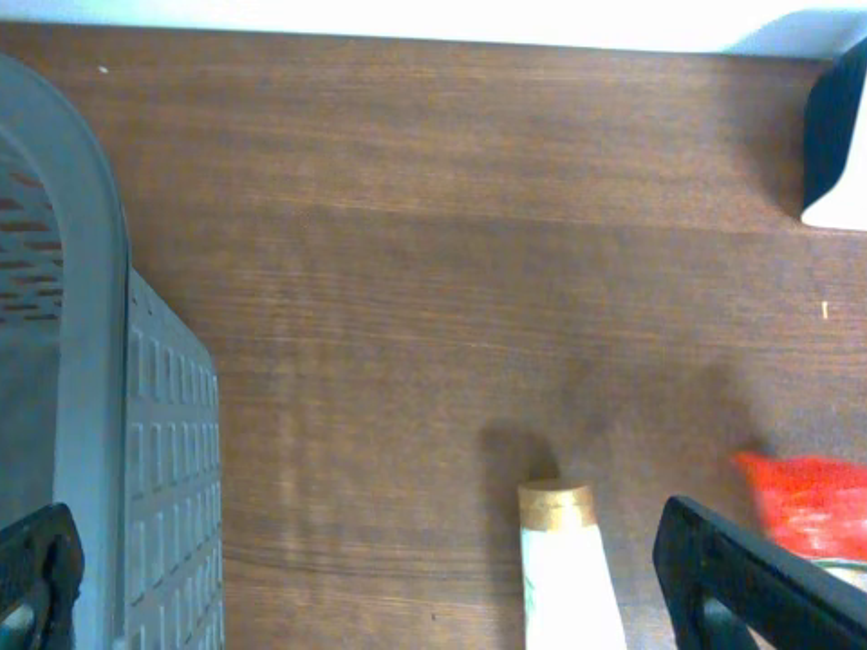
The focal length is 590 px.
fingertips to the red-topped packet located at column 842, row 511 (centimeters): 42.9
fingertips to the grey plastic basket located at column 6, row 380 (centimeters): 43.2
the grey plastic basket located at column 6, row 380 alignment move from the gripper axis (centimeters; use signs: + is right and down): (-27.2, 15.3)
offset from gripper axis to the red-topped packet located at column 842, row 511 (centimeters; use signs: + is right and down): (30.8, 20.4)
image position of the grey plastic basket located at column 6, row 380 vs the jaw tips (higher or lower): higher
